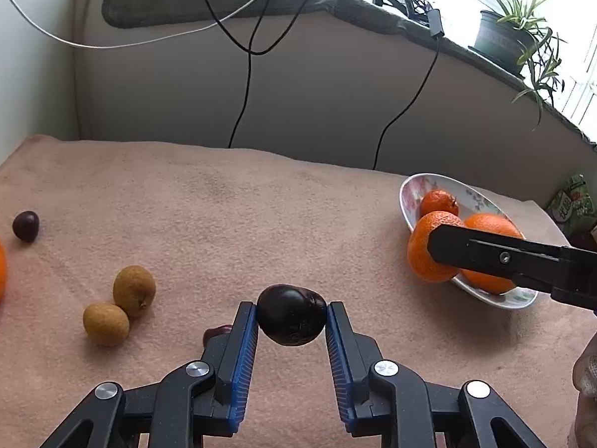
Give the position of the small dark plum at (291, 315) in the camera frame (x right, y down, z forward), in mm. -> (0, 30, 108)
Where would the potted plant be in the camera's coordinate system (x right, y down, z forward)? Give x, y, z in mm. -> (452, -391, 401)
